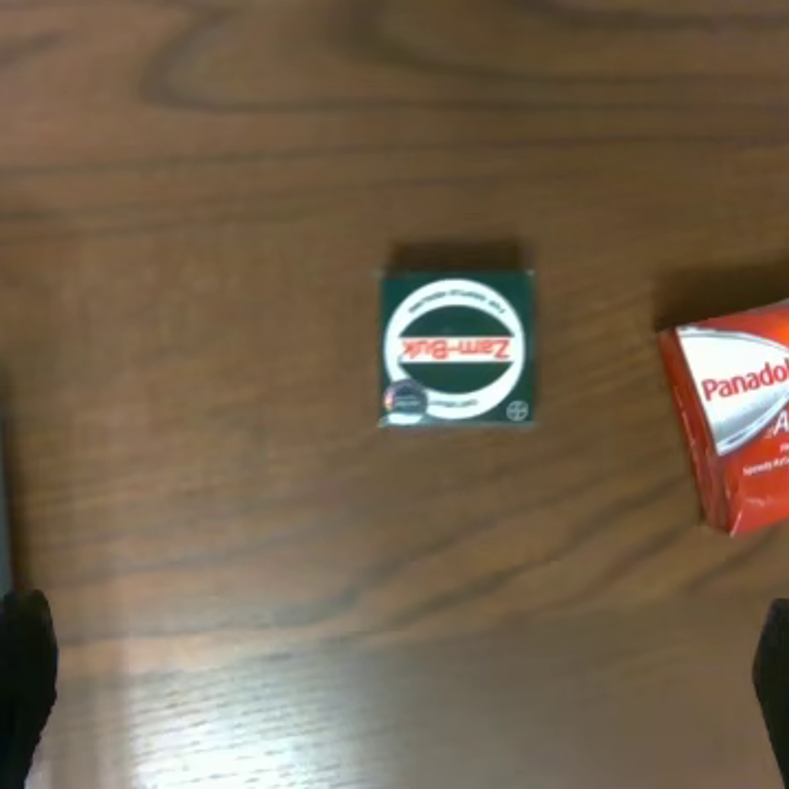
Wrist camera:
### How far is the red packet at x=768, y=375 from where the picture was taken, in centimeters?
About 28.0 cm.

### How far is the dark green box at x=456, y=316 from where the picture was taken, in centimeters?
About 28.5 cm.

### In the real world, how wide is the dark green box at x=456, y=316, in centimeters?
About 6.1 cm.

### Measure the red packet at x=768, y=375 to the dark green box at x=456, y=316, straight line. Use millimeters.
About 125 mm.

